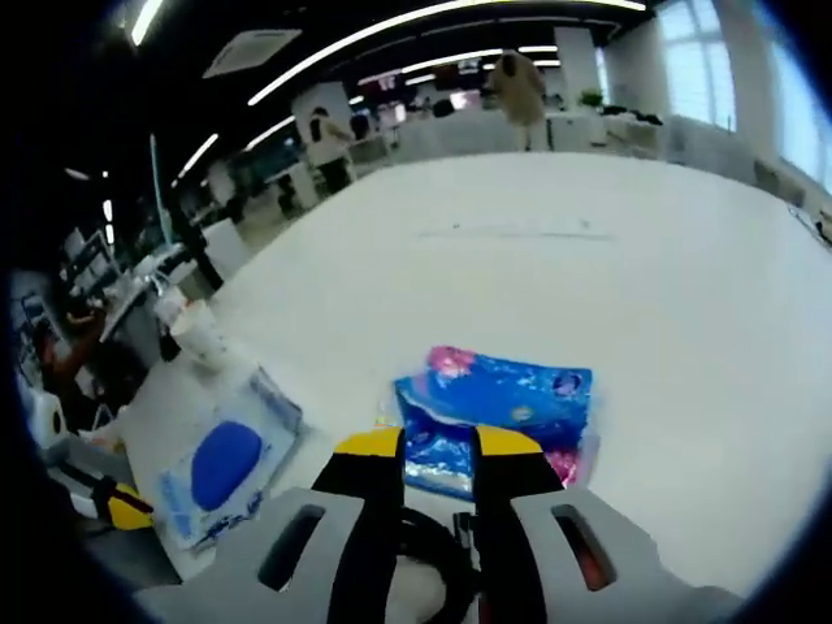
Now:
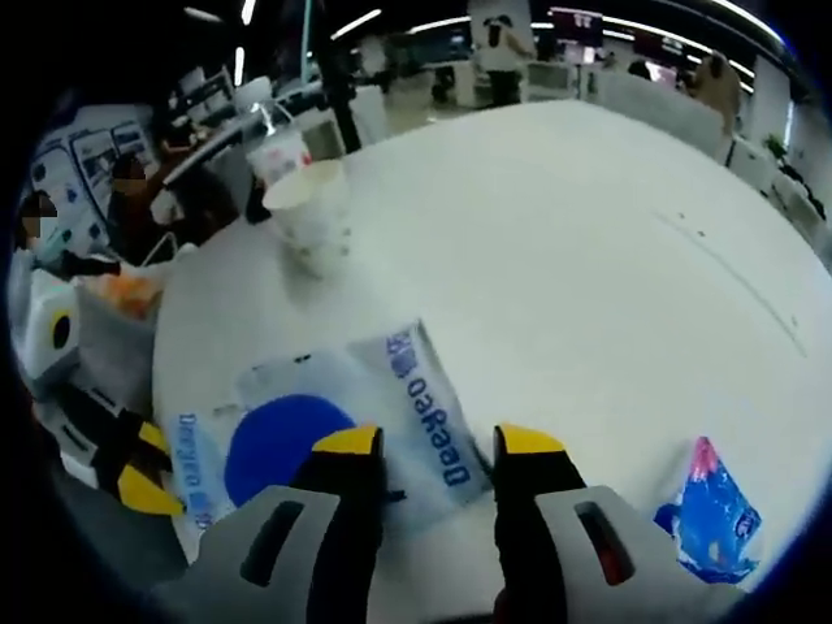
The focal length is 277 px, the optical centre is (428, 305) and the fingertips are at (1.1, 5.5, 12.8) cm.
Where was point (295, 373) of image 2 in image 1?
[215, 415]
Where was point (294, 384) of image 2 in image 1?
[216, 420]
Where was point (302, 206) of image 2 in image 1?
[190, 329]
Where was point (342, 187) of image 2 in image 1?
[208, 313]
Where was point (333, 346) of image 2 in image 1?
[231, 397]
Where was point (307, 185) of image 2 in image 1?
[191, 317]
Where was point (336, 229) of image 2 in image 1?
[214, 338]
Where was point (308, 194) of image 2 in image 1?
[192, 321]
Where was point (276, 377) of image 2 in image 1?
[206, 422]
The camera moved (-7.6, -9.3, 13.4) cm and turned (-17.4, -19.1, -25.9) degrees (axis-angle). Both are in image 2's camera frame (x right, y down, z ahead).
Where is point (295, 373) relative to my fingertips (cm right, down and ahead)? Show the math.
In image 1: (215, 415)
Lens distortion: large, but it mostly cancels out here
With the camera's turn undone = (215, 415) rotated by (17.4, 19.1, 25.9) degrees = (333, 253)
Parallax in y = 253 - 373 = -120 px
Pixels from centre = 253 - 305 = -52 px
Depth = (focal length * move down - pixels from centre * move ahead) / parallax = (277 * (-9.3) - (-52) * 13.4) / (-120) = (-2576.1 - (-696.8)) / (-120) = -1879.3 / (-120) = 15.7 cm
Right of the camera: about -8.4 cm
Down from the camera: about 4.4 cm
From the fingertips = (right, down, depth) - fingertips = (-8.4, 4.4, 15.7) - (1.1, 5.5, 12.8) = (-9.5, -1.1, 2.9) cm
Between the fingers? no
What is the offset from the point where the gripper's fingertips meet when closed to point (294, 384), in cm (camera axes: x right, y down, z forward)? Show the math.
In image 1: (216, 420)
Lens distortion: large, but it mostly cancels out here
With the camera's turn undone = (216, 420) rotated by (17.4, 19.1, 25.9) degrees = (333, 257)
Parallax in y = 257 - 384 = -127 px
Pixels from centre = 257 - 305 = -48 px
Depth = (focal length * move down - pixels from centre * move ahead) / parallax = (277 * (-9.3) - (-48) * 13.4) / (-127) = (-2576.1 - (-643.2)) / (-127) = -1932.9 / (-127) = 15.2 cm
Right of the camera: about -8.3 cm
Down from the camera: about 5.0 cm
From the fingertips = (right, down, depth) - fingertips = (-8.3, 5.0, 15.2) - (1.1, 5.5, 12.8) = (-9.4, -0.5, 2.4) cm
Between the fingers? no
